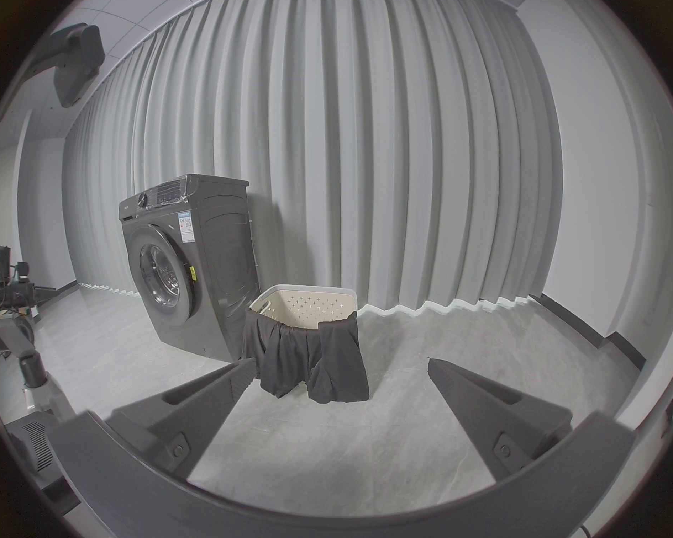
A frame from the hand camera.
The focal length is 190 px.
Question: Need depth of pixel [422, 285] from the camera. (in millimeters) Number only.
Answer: 1112

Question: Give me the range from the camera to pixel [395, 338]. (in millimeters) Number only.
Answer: 950

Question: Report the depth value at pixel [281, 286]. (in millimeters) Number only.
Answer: 805

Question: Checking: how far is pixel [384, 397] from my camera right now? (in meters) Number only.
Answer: 0.620

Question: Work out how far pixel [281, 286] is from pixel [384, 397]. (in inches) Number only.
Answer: 25.0

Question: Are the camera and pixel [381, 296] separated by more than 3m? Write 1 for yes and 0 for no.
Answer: 0

